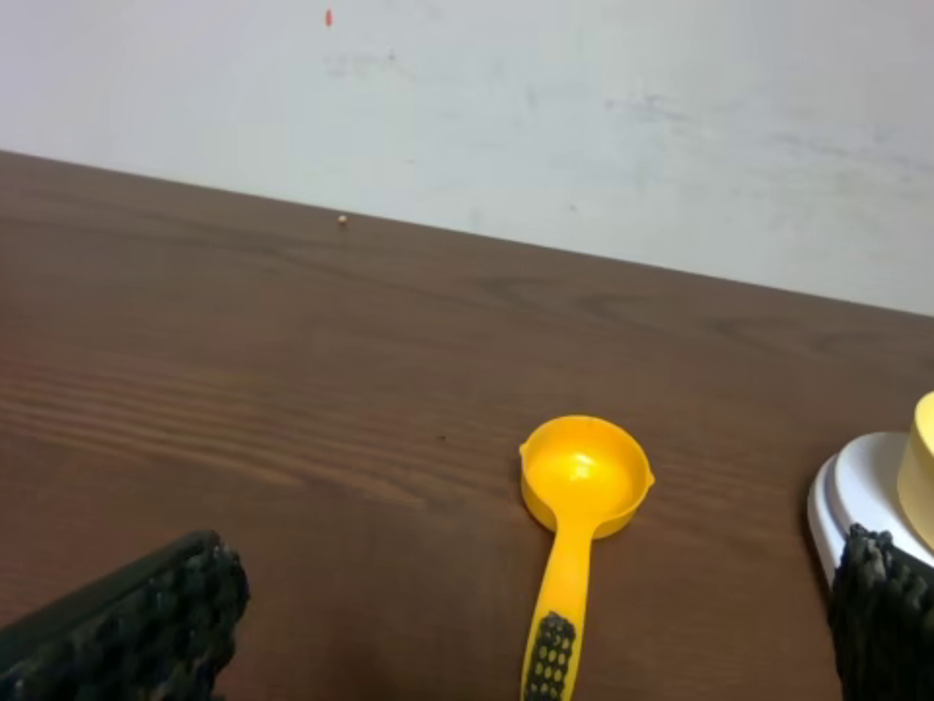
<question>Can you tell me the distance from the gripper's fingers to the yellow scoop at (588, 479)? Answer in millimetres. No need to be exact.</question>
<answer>Roughly 250mm.</answer>
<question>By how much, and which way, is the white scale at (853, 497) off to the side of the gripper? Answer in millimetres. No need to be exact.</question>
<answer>Around 156mm to the right.</answer>
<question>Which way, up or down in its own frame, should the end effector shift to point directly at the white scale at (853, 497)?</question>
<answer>It's down.</answer>
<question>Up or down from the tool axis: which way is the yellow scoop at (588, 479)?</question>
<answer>The gripper should go down.</answer>
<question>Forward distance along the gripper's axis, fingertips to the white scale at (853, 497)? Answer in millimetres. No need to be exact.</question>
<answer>182mm forward.</answer>
